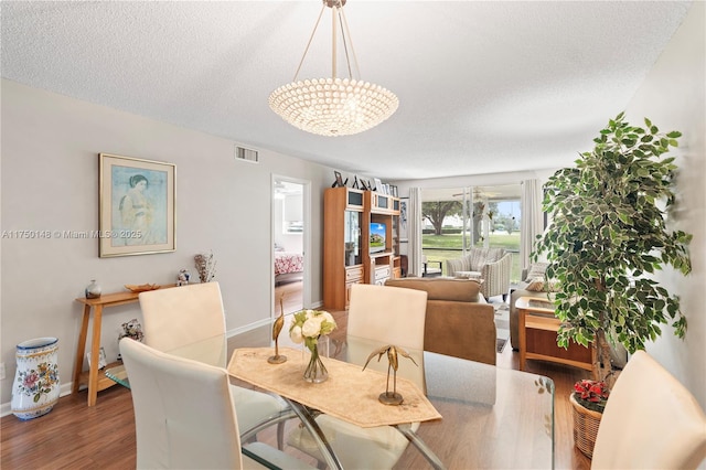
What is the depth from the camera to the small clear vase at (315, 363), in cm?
152.3
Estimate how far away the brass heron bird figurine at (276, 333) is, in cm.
172.6
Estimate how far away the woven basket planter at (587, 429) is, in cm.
199.0
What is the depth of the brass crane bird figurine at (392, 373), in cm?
133.7
